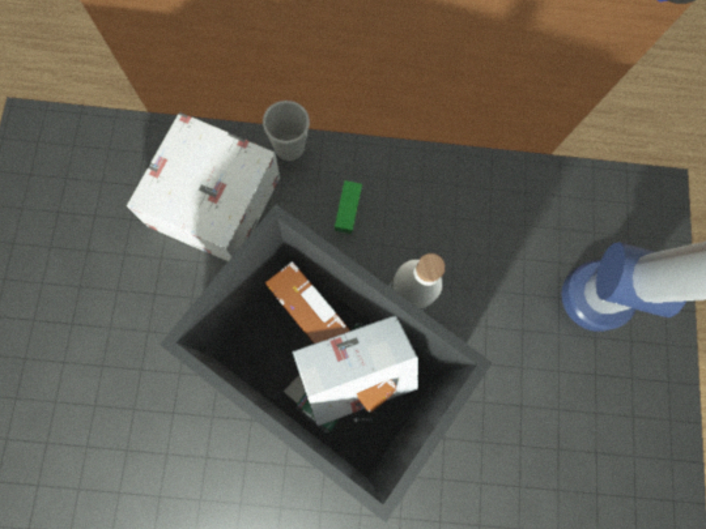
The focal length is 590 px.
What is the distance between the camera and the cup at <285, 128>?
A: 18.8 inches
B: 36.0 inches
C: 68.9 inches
B
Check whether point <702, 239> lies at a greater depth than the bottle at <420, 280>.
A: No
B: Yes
B
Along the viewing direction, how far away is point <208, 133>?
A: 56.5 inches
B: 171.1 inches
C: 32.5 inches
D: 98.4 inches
C
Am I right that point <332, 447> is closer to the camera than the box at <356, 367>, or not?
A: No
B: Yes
A
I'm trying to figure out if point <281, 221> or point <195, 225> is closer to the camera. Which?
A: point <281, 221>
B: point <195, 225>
A
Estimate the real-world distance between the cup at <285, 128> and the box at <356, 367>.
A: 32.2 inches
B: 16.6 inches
B
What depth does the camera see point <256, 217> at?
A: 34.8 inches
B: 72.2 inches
A
